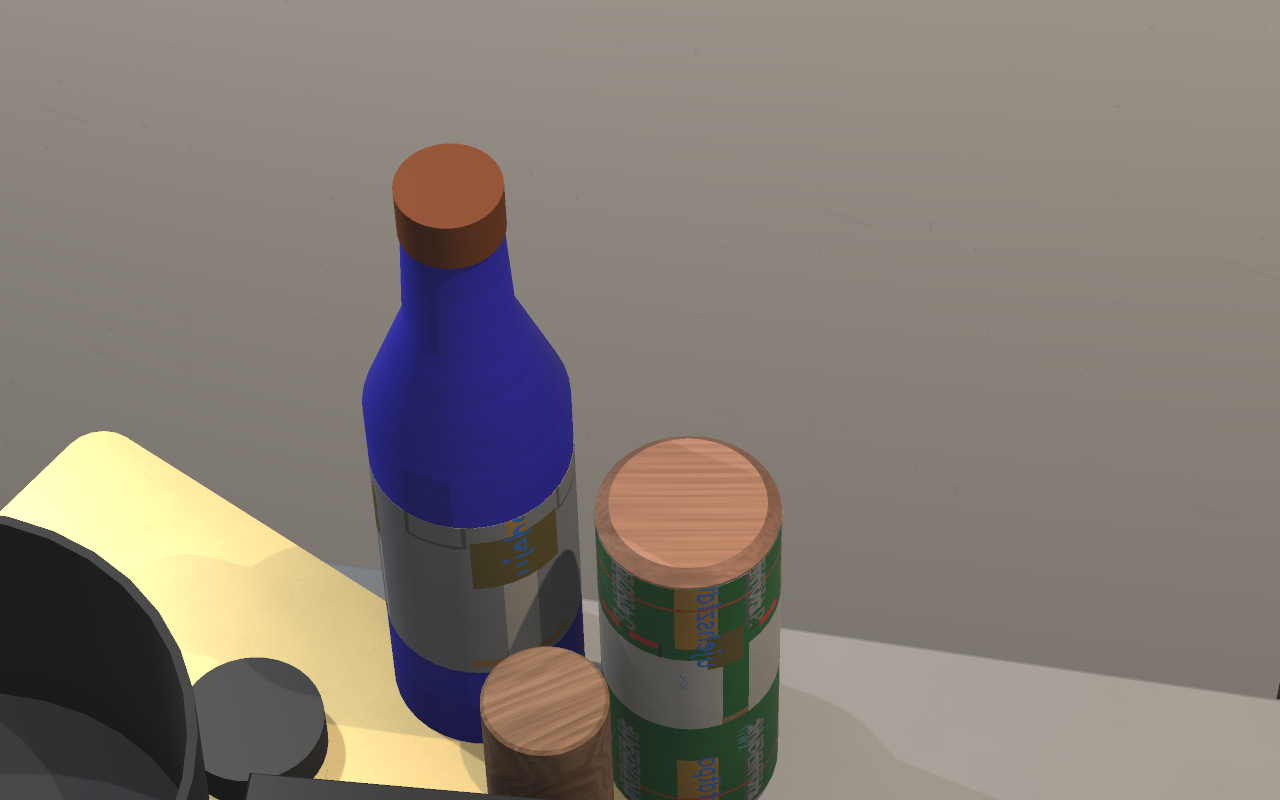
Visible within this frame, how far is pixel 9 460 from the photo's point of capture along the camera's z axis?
182.9cm

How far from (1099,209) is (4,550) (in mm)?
543

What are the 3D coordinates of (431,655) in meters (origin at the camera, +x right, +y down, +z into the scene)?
(-0.063, 0.077, 1.186)

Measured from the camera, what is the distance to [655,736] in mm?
1160

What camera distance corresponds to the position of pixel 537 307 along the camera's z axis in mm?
1663

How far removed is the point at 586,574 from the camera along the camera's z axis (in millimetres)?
1815

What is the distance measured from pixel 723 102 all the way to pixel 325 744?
41.4 centimetres

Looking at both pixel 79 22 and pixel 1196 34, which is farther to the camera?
pixel 79 22

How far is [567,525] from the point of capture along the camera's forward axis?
1.157 meters

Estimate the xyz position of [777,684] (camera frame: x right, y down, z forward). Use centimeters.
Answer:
(4.1, 8.5, 117.1)

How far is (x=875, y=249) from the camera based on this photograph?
1.591m

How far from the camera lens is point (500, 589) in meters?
1.153

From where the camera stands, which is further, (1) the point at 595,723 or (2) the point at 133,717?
(2) the point at 133,717

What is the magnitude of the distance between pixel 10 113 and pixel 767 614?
1.993 ft

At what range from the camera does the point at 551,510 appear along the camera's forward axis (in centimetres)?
113.9

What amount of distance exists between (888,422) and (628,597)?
0.584 m

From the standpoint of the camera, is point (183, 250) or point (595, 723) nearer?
point (595, 723)
